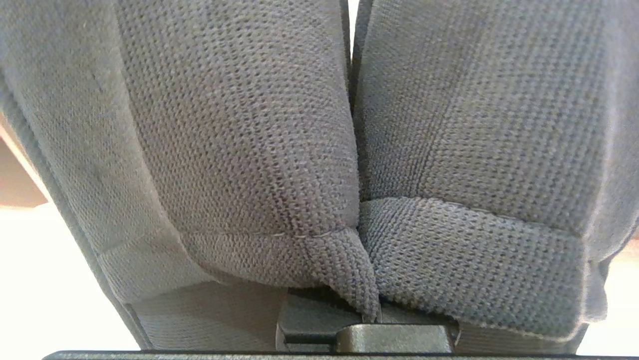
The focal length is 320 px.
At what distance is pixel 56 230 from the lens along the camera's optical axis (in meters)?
0.840

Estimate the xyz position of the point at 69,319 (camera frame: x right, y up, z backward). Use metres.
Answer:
(-0.553, -0.302, -0.695)

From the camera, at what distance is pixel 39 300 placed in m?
0.718

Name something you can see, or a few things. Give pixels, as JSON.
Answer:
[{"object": "slippers", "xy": [250, 150]}]

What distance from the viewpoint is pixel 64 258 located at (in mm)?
793

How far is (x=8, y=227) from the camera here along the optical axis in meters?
0.838

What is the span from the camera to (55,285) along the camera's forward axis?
74.3 cm

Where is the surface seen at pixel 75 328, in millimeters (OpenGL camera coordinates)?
(-530, -316, -683)

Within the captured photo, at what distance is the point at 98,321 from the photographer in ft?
2.293

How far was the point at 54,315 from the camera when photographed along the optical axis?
69.9 cm

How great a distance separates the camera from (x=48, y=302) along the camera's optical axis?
716 millimetres
